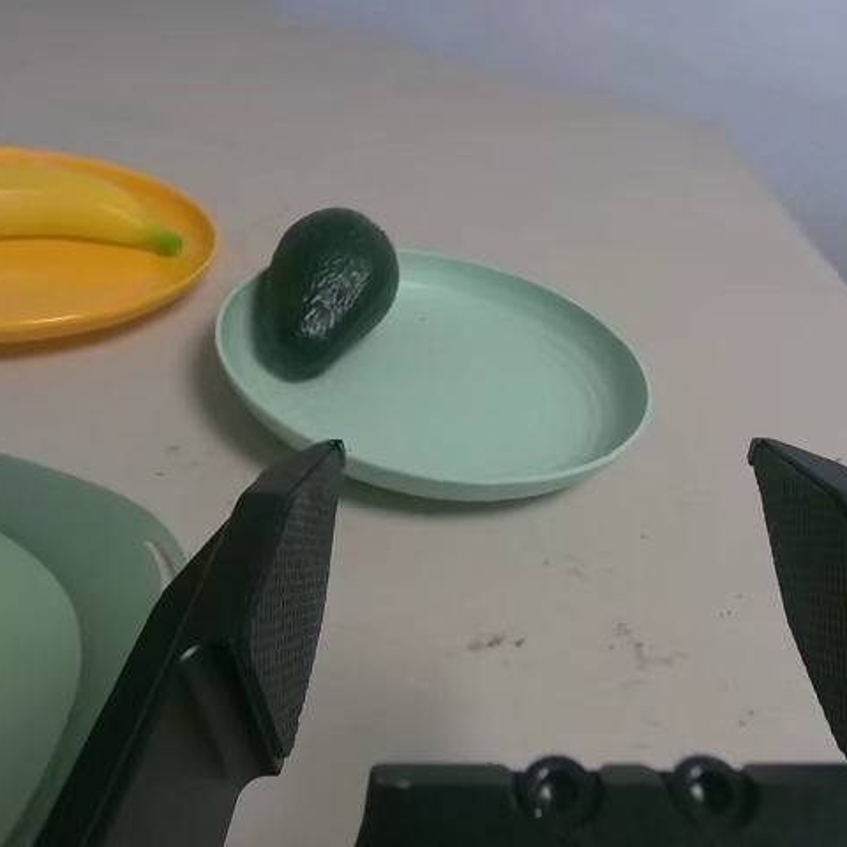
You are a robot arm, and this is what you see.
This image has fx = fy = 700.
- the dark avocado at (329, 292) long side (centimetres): 7.5
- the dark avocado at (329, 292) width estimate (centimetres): 5.1
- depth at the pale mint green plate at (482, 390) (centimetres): 31.7
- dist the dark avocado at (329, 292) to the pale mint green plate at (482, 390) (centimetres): 8.2
